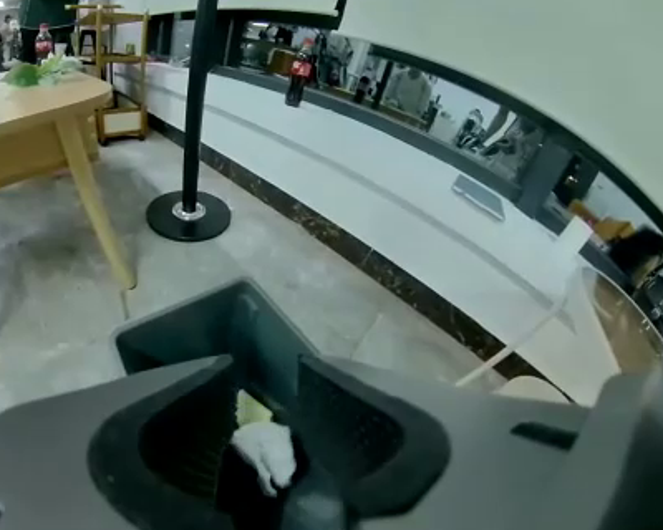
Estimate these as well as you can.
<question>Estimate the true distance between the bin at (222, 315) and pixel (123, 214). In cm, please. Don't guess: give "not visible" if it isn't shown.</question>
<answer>67.3 cm</answer>
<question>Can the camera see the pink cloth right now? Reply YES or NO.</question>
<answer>NO</answer>
